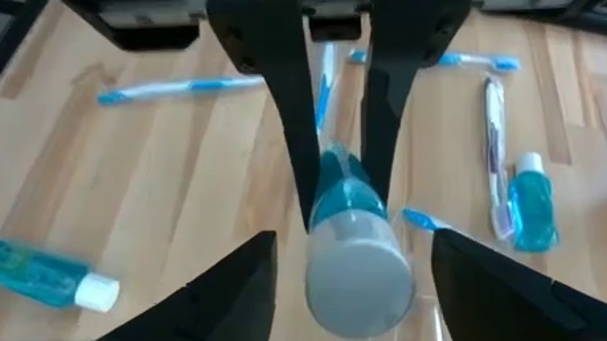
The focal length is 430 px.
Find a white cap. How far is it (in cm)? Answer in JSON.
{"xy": [97, 292], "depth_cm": 28.7}
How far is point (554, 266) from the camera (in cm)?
36.6
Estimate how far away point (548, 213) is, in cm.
36.4
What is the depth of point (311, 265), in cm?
8.7
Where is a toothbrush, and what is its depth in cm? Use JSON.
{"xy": [185, 87], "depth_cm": 39.4}
